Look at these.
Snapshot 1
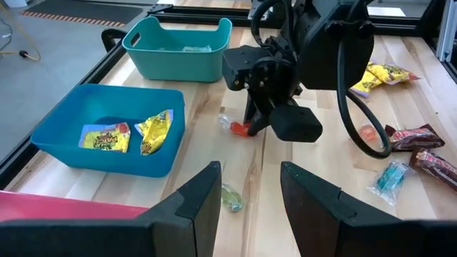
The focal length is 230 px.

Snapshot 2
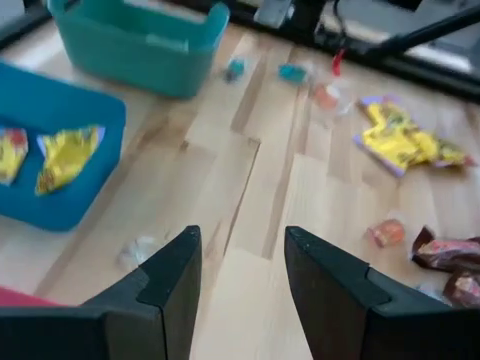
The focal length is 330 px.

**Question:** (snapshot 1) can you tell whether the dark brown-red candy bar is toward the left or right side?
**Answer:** right

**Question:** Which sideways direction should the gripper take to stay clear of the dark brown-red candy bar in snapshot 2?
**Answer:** left

